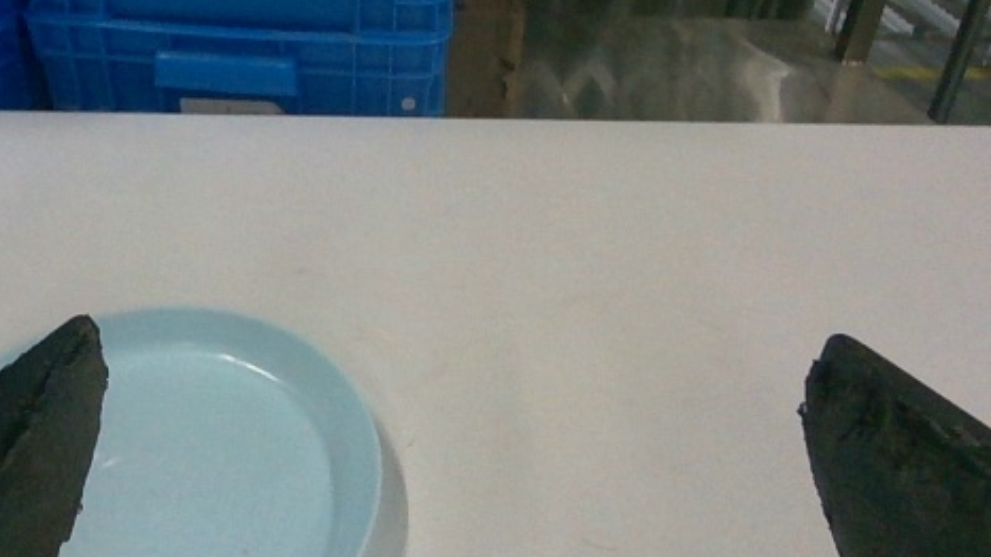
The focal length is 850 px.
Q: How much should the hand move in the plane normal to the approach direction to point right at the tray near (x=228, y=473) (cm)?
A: 7.0 left, 20.4 down
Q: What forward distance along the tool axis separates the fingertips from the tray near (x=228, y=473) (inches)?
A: 6.0
